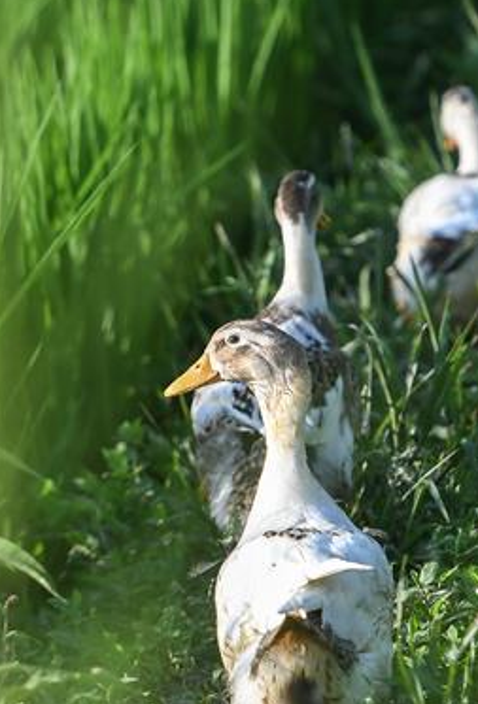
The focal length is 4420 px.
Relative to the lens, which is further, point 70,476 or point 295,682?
point 70,476

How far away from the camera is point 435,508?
23.0ft

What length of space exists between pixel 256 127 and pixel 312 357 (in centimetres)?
235

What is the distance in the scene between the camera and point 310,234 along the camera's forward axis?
7.42 meters

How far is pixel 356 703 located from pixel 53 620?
3.45 feet

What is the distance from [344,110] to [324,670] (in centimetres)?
424

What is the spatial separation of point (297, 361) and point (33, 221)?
1.36 metres

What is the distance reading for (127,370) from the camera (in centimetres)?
803

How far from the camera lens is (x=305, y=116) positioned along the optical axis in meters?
9.64

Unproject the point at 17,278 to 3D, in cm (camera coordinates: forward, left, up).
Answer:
(756, 38, 13)

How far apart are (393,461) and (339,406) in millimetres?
309

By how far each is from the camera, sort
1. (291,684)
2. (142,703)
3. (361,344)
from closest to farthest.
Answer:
(291,684)
(142,703)
(361,344)

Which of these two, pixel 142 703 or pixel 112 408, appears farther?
pixel 112 408

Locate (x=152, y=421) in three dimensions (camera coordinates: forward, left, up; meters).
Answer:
(7.99, 0.16, -0.13)

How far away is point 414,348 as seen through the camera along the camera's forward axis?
747cm

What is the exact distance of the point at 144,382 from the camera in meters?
8.10

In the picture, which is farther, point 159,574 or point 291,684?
point 159,574

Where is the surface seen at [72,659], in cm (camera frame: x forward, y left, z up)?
(669, 25, -47)

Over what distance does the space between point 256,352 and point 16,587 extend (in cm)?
84

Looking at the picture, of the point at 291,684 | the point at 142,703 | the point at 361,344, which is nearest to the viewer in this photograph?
the point at 291,684

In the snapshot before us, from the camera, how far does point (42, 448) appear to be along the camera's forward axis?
24.7 ft

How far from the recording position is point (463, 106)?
27.1 ft

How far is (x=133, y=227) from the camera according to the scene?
8.08 meters
